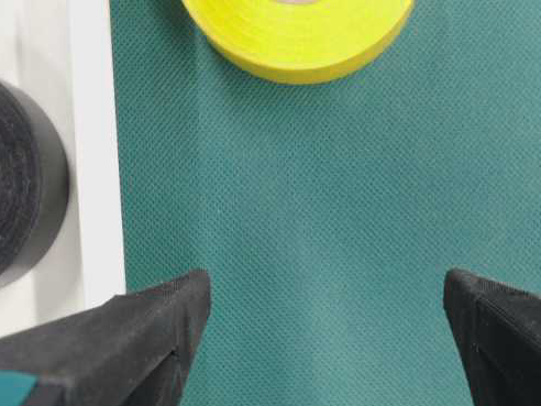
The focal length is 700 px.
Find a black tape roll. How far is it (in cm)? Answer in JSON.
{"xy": [10, 228], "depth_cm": 19.6}
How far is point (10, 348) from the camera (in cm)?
10.9
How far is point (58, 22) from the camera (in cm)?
21.3
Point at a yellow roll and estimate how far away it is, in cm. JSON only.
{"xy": [286, 41], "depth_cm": 19.9}
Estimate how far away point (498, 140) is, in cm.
21.5
